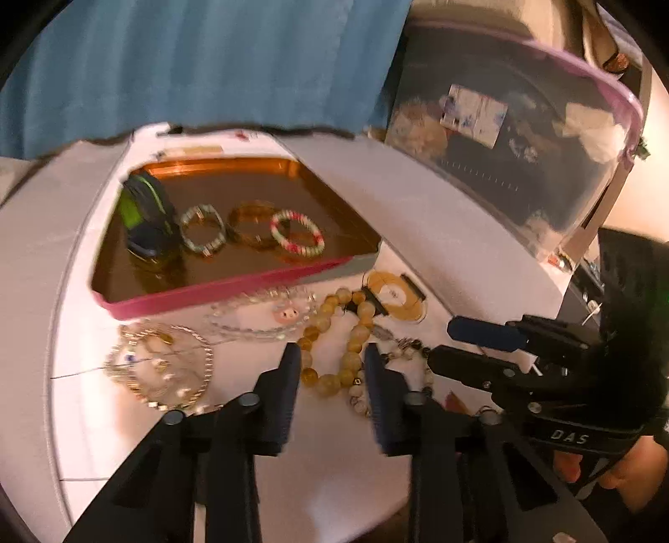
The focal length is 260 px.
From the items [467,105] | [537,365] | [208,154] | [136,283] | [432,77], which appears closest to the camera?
[136,283]

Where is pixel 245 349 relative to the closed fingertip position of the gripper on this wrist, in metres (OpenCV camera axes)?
(-0.052, 0.005, 0.017)

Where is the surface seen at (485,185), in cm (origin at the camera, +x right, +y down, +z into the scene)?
(34.0, -21.8, 46.8)

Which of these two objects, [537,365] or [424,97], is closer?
[537,365]

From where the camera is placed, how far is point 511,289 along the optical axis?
0.286 meters

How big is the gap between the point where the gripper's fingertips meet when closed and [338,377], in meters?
0.026

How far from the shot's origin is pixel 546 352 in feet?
0.417

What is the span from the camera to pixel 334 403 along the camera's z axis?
13.7 centimetres

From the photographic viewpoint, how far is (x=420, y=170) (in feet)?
1.778

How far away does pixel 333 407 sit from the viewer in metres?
0.135

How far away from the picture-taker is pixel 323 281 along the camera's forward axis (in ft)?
0.675

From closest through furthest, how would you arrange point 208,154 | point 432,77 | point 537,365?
point 537,365
point 208,154
point 432,77

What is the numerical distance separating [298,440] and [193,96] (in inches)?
22.56

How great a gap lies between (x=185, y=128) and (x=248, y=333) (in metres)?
0.523

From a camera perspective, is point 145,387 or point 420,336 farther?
point 420,336

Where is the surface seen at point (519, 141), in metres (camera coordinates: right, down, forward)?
(0.376, -0.286, 0.356)

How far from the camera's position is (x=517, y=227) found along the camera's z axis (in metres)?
0.432

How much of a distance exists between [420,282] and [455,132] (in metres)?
0.474

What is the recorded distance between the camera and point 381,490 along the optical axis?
0.340ft

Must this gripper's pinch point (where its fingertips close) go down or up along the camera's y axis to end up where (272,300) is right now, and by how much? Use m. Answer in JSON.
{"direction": "up", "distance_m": 0.023}

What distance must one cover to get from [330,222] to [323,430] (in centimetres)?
21.3

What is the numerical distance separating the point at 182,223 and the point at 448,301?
266mm

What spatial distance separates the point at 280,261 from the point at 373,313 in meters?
0.088

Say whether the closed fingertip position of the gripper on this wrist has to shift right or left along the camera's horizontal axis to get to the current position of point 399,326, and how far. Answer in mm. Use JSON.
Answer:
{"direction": "right", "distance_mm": 52}

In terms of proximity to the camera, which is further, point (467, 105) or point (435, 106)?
point (435, 106)

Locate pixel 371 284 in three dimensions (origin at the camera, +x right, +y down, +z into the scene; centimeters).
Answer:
(3.4, 0.1, 22.0)

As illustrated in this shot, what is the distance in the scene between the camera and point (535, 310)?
0.890 ft
